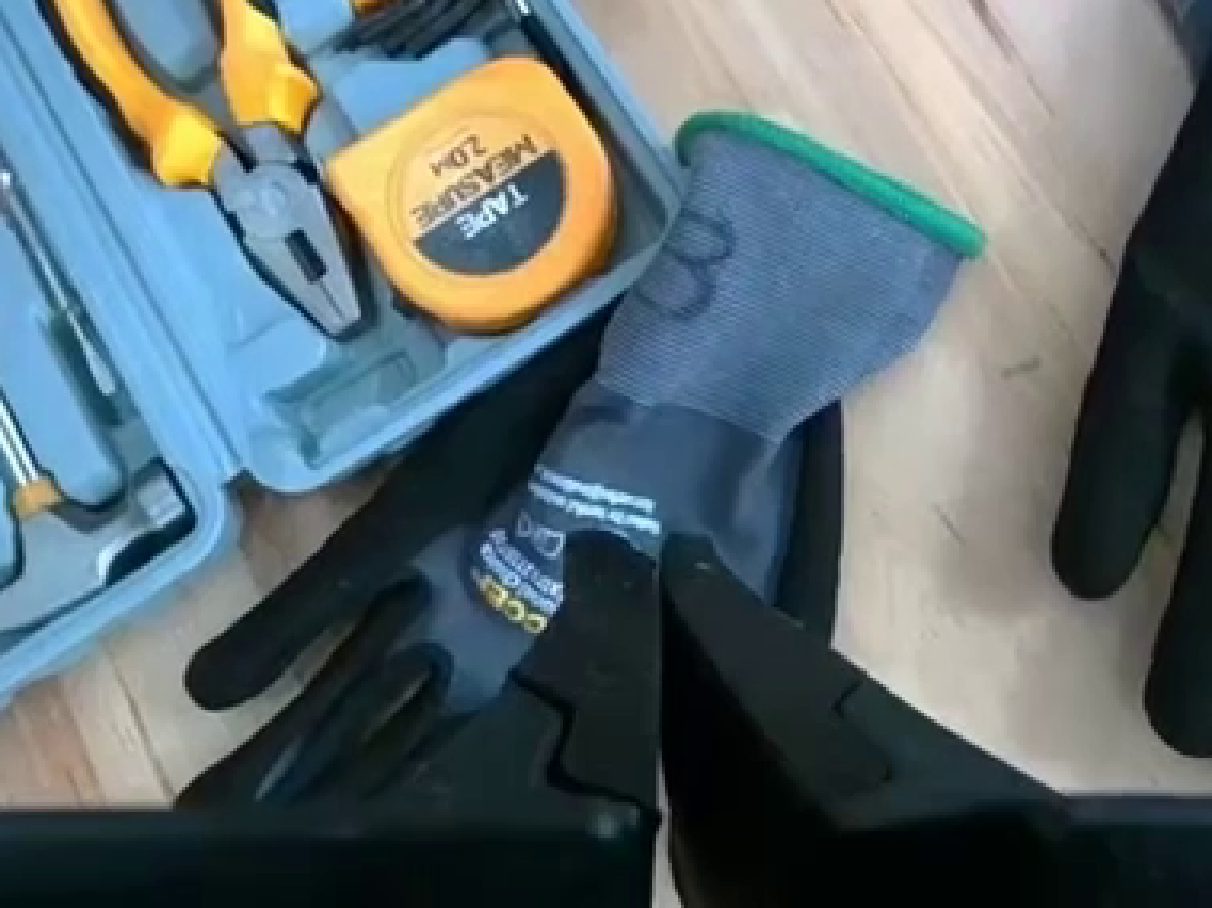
to get centred horizontally in the frame, the grey-blue plastic tool case at (228,398) needs to go right.
To reach the tape measure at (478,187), the grey-blue plastic tool case at (228,398) would have to move horizontally in the image, toward the right.
The answer for where the grey-blue plastic tool case at (228,398) is vertically in the image relative to the tape measure is down.
